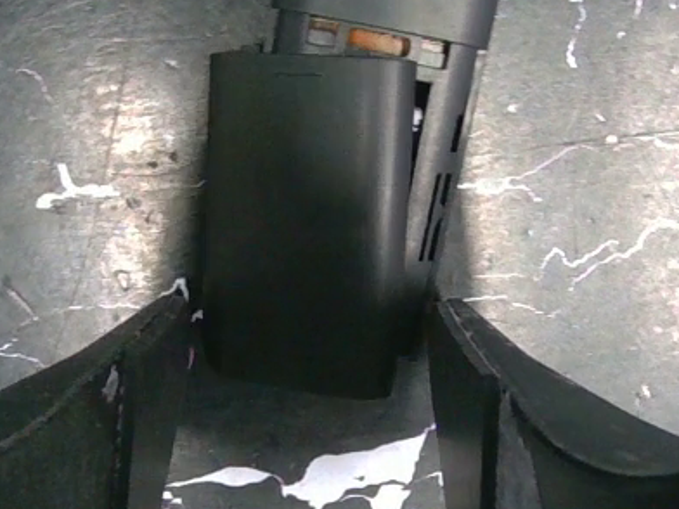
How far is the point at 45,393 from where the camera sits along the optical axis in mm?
94

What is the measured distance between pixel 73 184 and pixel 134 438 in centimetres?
6.1

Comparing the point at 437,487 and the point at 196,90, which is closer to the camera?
the point at 196,90

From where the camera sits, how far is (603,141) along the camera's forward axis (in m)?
0.147

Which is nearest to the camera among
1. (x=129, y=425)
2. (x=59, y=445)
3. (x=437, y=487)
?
(x=59, y=445)

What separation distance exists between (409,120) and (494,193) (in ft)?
0.092

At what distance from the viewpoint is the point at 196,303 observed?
0.154 m

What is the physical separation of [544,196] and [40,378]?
0.099 metres

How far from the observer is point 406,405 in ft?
0.523

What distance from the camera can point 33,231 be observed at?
0.149m

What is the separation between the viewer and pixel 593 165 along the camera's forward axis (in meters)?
0.148

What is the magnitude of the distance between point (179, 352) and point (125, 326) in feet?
0.049

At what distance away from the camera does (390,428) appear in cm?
16.1

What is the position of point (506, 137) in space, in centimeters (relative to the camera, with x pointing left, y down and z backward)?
(-3.3, -2.3, -14.7)

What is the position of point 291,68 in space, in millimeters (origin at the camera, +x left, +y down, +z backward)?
(8, -32, -130)

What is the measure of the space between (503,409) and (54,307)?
101 mm

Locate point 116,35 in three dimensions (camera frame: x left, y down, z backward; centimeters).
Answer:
(4.2, -4.2, -14.1)

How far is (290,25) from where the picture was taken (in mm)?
131

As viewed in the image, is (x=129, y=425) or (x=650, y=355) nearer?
(x=129, y=425)

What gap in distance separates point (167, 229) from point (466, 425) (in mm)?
76

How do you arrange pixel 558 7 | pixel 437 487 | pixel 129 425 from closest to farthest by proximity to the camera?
pixel 129 425, pixel 558 7, pixel 437 487

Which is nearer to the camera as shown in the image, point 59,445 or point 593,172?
point 59,445

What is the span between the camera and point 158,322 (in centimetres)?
12.7
